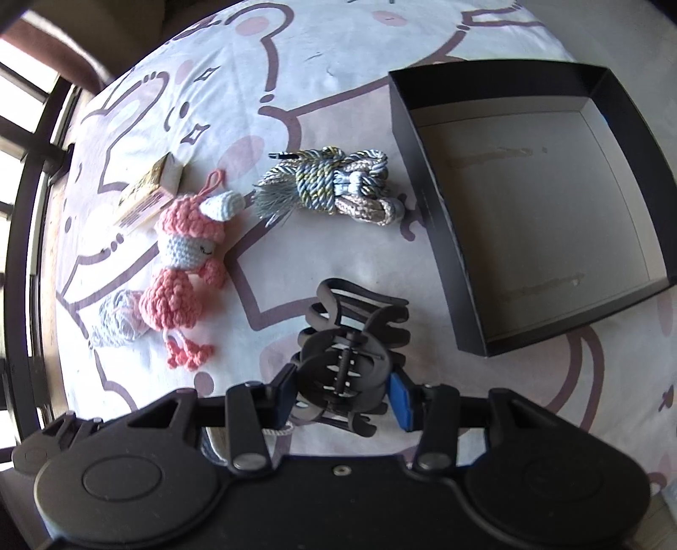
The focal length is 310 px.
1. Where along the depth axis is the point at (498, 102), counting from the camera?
roughly 19.3 cm
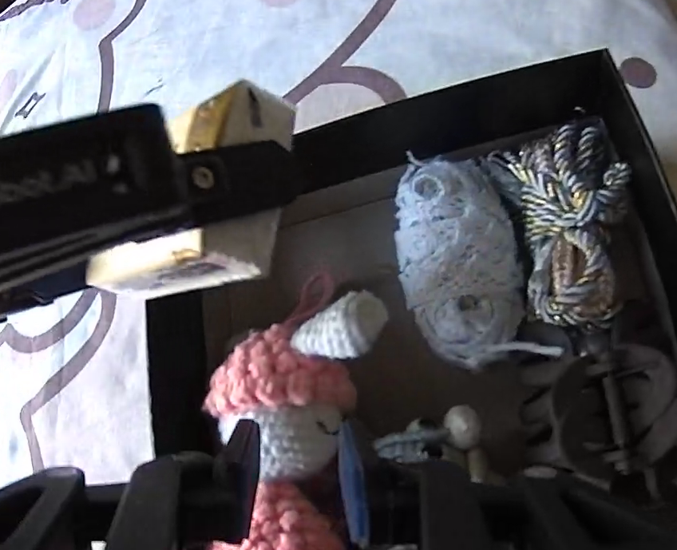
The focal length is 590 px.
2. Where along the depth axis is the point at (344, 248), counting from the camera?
roughly 27.6 cm
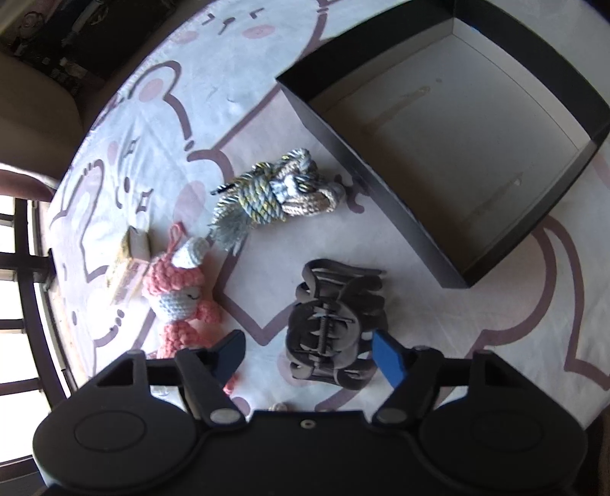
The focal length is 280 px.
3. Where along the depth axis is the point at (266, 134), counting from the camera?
roughly 23.7 cm
